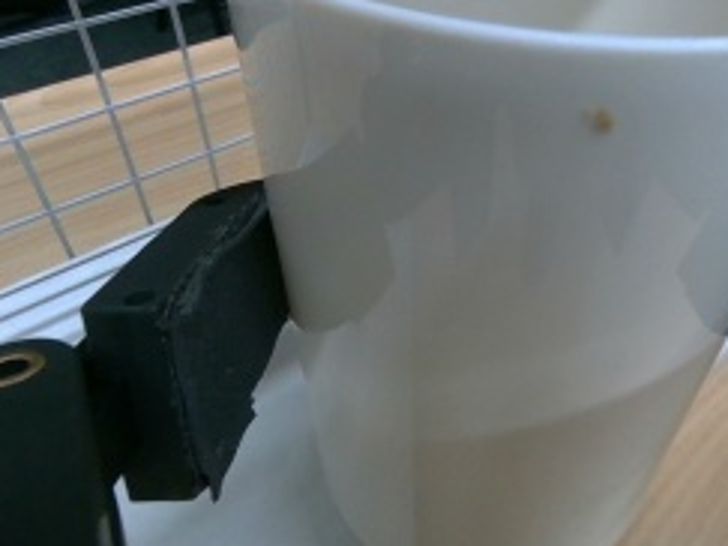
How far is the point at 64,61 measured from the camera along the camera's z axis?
165.8 centimetres

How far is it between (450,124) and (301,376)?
5.49 inches

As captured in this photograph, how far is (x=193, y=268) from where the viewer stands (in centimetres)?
8.0

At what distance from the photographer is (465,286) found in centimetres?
6.4

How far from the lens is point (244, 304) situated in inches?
3.49

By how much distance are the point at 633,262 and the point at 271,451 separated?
0.422 feet

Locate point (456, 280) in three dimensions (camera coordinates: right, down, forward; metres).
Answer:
(0.009, 0.001, 0.064)

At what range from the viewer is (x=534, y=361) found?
6.8cm

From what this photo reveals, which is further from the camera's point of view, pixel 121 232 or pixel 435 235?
pixel 121 232

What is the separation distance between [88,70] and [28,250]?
153.8 cm

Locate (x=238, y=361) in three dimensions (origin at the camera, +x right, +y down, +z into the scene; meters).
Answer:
(-0.016, 0.011, 0.088)

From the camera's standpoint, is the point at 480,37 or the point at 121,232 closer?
the point at 480,37

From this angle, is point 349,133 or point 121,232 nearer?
point 349,133

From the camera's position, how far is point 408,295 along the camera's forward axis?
0.223 ft

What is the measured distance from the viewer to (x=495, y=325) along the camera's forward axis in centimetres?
6.6

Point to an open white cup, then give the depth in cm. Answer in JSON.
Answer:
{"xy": [537, 226], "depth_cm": 5.6}

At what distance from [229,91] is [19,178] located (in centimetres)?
9.3

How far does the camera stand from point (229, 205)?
9.3 cm
